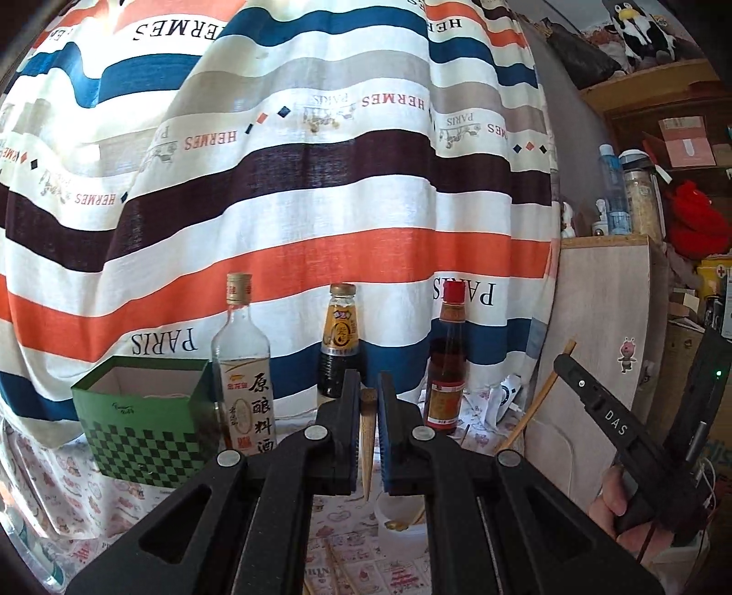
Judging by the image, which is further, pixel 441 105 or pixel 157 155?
pixel 441 105

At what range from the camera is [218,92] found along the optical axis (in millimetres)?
249

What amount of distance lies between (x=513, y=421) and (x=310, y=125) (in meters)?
0.601

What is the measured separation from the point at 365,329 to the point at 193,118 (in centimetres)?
35.4

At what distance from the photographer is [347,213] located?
0.352m

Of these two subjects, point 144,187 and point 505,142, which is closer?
point 144,187

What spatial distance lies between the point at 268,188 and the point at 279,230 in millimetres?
55

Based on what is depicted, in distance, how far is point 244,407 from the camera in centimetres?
29.3

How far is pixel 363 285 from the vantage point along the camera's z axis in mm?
358

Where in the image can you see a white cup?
(400, 512)

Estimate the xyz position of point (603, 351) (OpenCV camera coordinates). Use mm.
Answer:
(359, 68, 305)

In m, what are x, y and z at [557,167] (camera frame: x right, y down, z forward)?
(0.339, -0.243, 0.364)

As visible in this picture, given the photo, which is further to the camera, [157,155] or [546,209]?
[546,209]

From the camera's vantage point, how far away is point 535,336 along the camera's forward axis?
41.8 centimetres

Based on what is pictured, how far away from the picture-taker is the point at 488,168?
14.43 inches

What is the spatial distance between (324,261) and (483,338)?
10.59 inches

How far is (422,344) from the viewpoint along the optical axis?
36.8 centimetres

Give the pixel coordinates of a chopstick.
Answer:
(367, 439)

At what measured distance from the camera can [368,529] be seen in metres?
0.357
